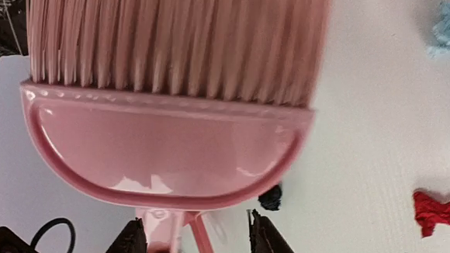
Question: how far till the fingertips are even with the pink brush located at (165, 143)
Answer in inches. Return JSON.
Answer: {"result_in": 0.7}

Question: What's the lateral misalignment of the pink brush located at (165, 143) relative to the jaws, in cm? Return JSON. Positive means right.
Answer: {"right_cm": -1.1}

